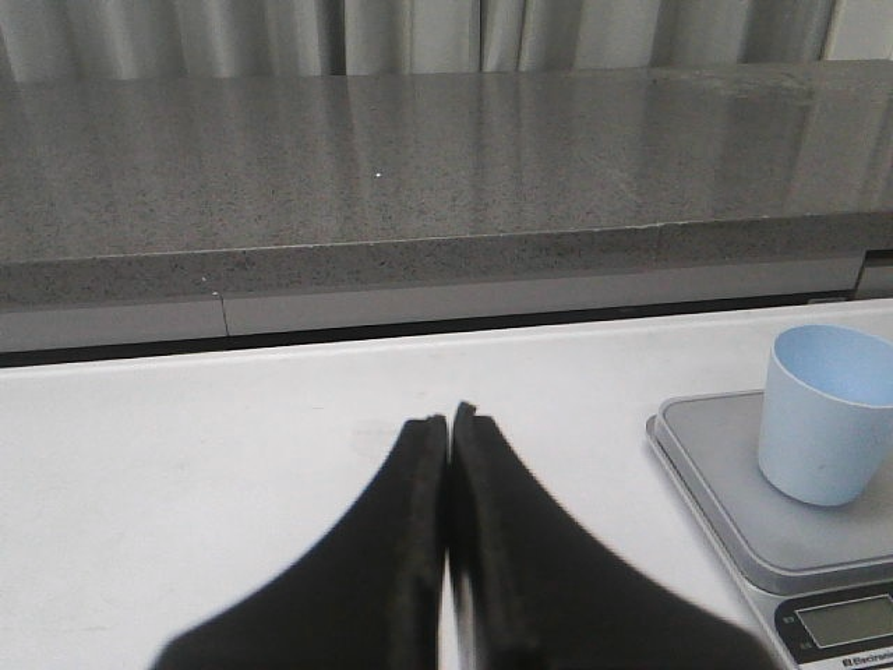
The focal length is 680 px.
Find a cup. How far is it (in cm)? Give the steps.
Pixel: (826, 426)
Edge pixels: (819, 504), (838, 327)
Size in pixels = sqrt((838 - 819)^2 + (504 - 327)^2) = 178 px
Actual size: about 10.1 cm
Depth = focal length * actual size / size in pixels = 680 * 10.1 / 178 = 38.6 cm
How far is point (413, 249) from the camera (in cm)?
56.1
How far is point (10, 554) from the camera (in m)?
0.404
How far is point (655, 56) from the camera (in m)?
1.179
